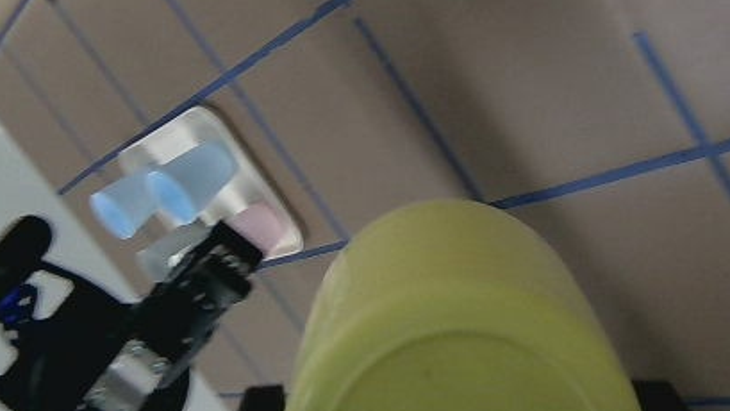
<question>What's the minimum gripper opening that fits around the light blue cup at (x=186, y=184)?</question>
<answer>~6.5 cm</answer>
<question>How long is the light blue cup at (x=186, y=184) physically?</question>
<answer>~10.6 cm</answer>
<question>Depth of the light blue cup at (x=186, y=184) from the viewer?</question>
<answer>~96.5 cm</answer>
